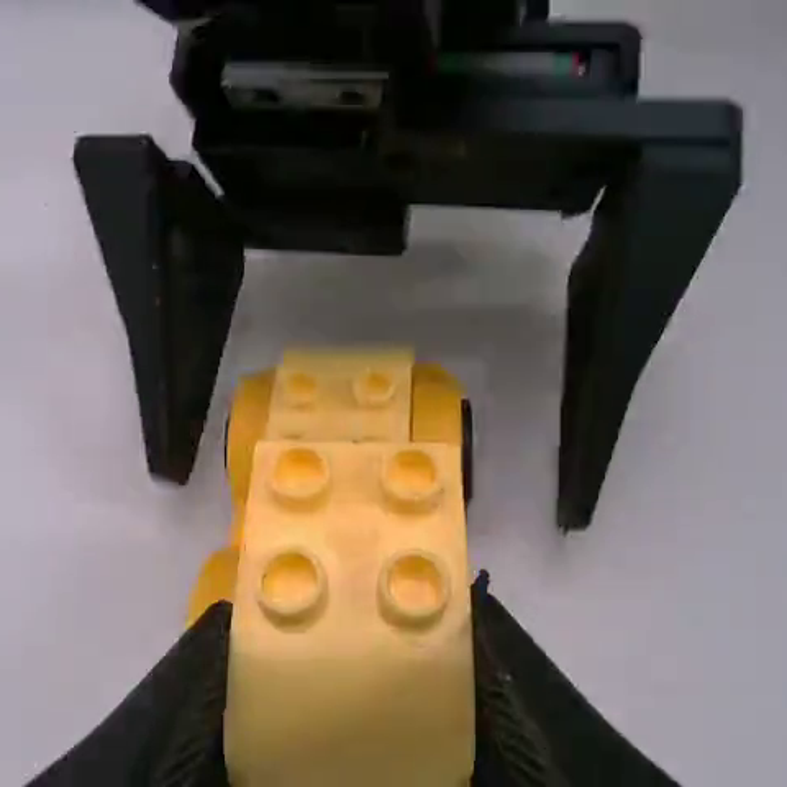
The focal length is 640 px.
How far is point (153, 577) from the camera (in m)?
0.17
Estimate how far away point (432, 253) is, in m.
0.22
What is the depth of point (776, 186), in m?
0.23
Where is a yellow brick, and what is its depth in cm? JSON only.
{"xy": [353, 668], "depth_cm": 7.9}
